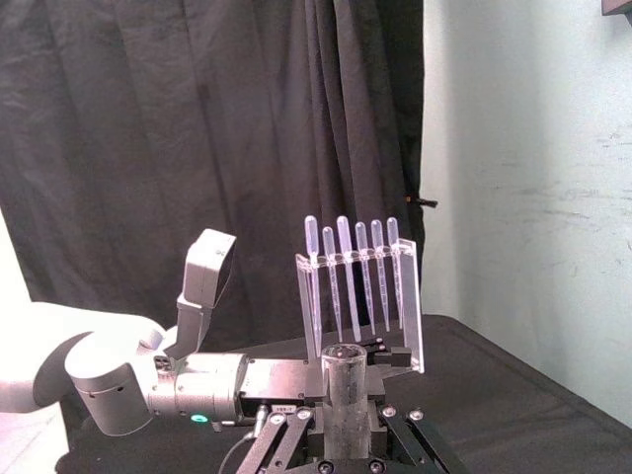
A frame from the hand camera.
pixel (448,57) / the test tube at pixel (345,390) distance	114 cm
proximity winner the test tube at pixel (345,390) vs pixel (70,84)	the test tube at pixel (345,390)
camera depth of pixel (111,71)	108 cm
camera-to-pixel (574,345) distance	79 cm
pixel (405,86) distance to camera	105 cm
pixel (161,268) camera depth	119 cm
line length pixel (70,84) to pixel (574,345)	143 cm
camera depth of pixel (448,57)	107 cm
